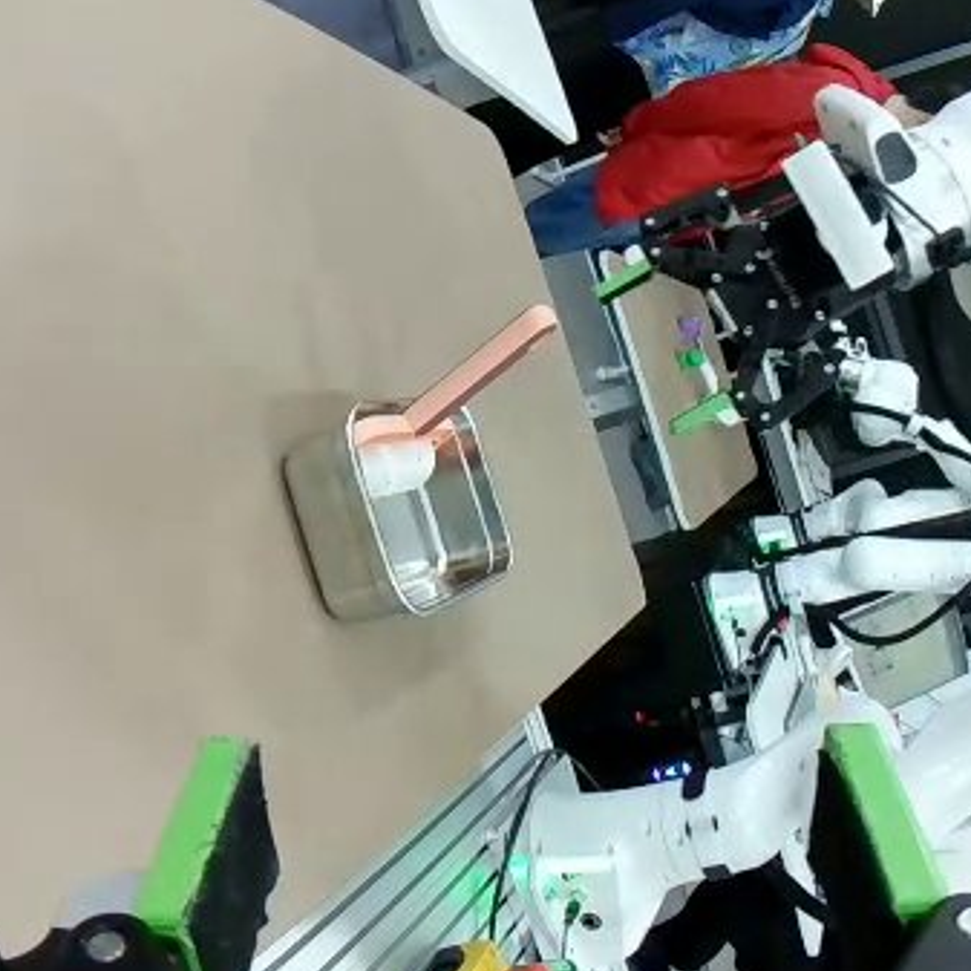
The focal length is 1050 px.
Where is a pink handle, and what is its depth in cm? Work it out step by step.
Pixel: (534, 327)
Edge pixels: (409, 427), (551, 310)
Apparent size = √((551 − 409)² + (427 − 310)²) = 184 px
Physical size ≈ 11.1 cm
Distance from the camera = focal length × physical size ÷ apparent size = 1050 × 11.1 ÷ 184 = 63.3 cm
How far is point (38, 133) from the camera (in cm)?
46.8
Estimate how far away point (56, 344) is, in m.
0.45
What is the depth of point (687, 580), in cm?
203.0
